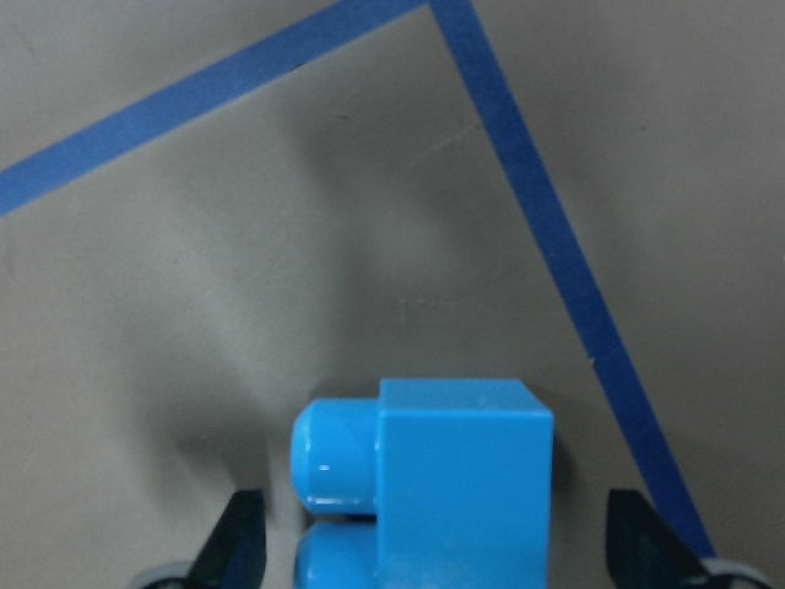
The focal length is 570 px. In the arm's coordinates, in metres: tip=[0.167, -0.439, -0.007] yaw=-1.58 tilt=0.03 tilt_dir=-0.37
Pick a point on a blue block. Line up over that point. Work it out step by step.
Blue block: pixel (443, 457)
Where the gripper would land: (439, 500)
Offset right in the image ≈ -0.002 m
Offset up in the image ≈ 0.026 m
Image right, in the arm's axes = (cos(yaw), sin(yaw)) = (cos(-1.58), sin(-1.58)) = (-0.009, -1.000)
Image up, in the arm's axes = (-sin(yaw), cos(yaw)) = (1.000, -0.009)
Move = offset right * image right + offset up * image up = -0.002 * (-0.009, -1.000) + 0.026 * (1.000, -0.009) = (0.026, 0.002) m
Goal = tip + move = (0.167, -0.439) + (0.026, 0.002) = (0.193, -0.437) m
Length of the move = sqrt(0.026^2 + 0.002^2) = 0.026 m
Lined up already (within 0.02 m)? 0.026 >= 0.02, so no
